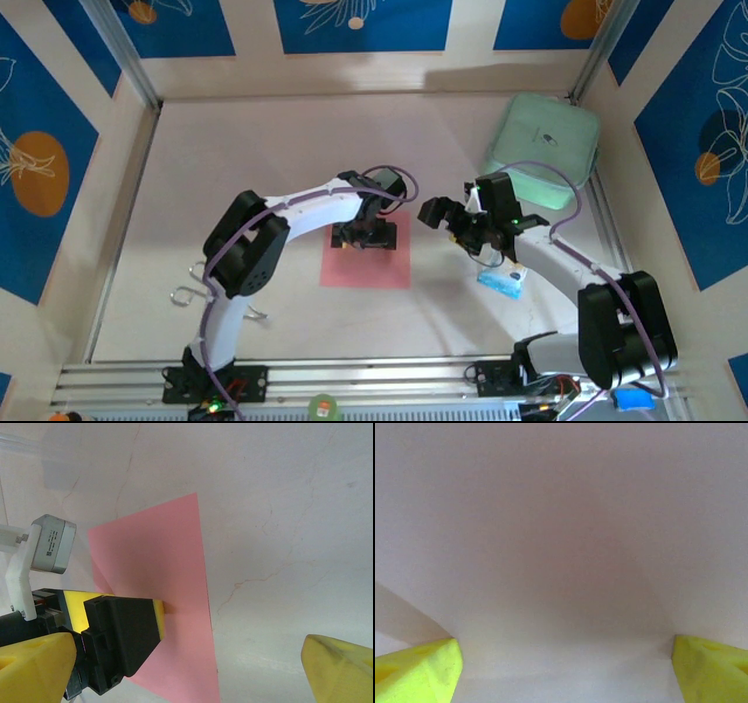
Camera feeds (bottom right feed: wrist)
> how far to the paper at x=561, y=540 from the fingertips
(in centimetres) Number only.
4.6
